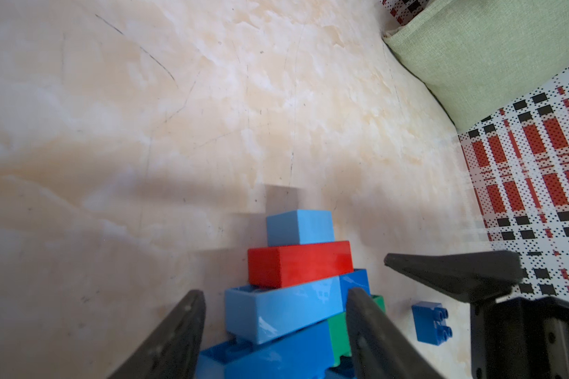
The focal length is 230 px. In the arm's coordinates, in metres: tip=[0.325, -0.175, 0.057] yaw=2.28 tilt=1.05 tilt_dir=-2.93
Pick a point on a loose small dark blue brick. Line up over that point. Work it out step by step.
Loose small dark blue brick: pixel (432, 322)
Spot straight below the gripper: (242, 297)
Error right in the image ≈ 0.222 m
Error up in the image ≈ -0.034 m
Image right, in the arm's axes = (cos(yaw), sin(yaw)) = (cos(2.28), sin(2.28)) = (-0.651, 0.759)
Image up, in the arm's axes = (-sin(yaw), cos(yaw)) = (-0.759, -0.651)
Move = error right × image right + error up × image up = 0.222 × (-0.651, 0.759) + (-0.034) × (-0.759, -0.651) = (-0.119, 0.191) m
Target = tip + move = (0.325, -0.175) + (-0.119, 0.191) = (0.206, 0.016) m
Length of the move = √((-0.119)² + 0.191²) = 0.225 m
Lined up already (within 0.02 m)? 0.225 ≥ 0.02, so no
